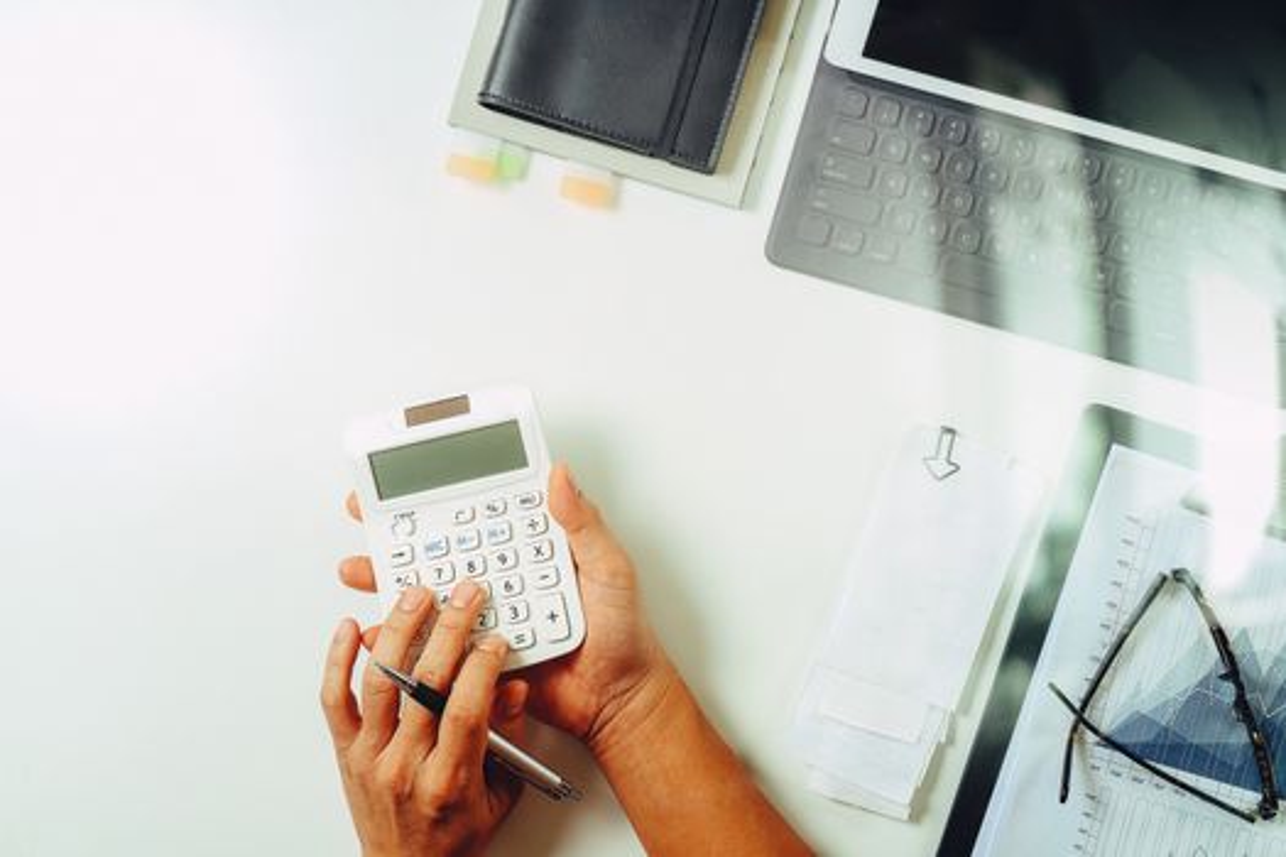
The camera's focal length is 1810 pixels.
Give an estimate of the overall length of the silver pen at pixel (493, 743).
12.9 cm

Give an estimate of the overall length of the white calculator.
15.6 cm

Give an estimate of the overall length of the folded white paper at pixel (909, 620).
20.8 cm

